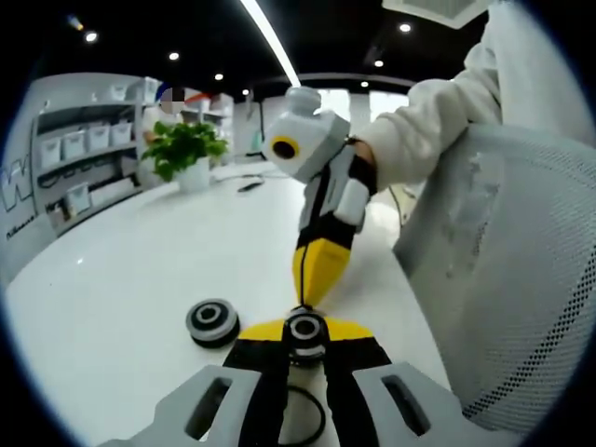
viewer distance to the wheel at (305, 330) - 12.2 centimetres.
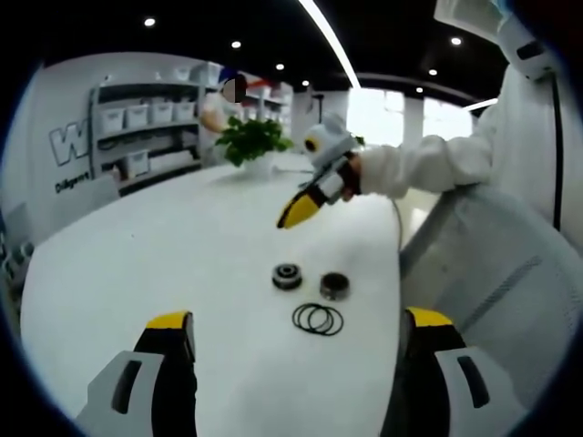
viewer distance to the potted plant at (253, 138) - 77.1 centimetres.
